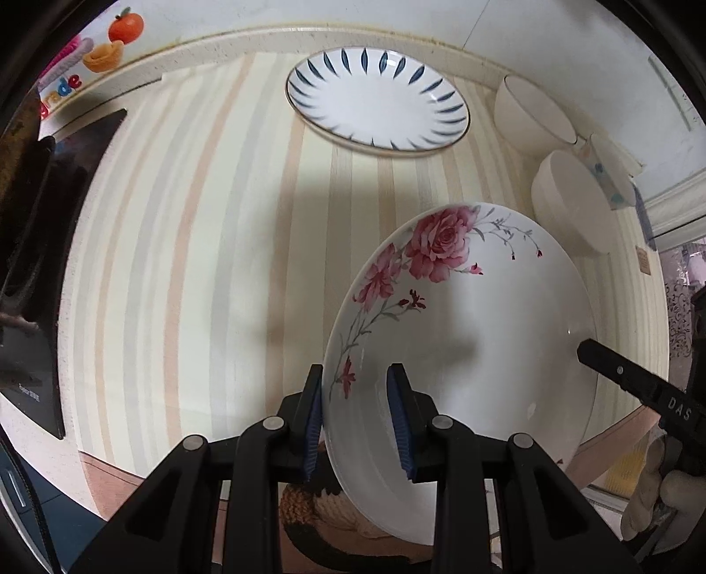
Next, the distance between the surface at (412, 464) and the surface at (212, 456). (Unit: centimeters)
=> 5.8
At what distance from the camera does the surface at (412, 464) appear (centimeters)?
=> 6.5
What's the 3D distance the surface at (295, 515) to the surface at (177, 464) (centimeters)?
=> 17.1
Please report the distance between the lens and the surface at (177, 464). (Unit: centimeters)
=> 5.2
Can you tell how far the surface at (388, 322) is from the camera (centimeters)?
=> 14.4
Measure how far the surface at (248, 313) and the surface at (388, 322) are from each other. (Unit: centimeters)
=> 11.1
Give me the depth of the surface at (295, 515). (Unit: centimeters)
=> 16.3
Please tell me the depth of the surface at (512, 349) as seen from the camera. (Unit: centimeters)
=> 16.8
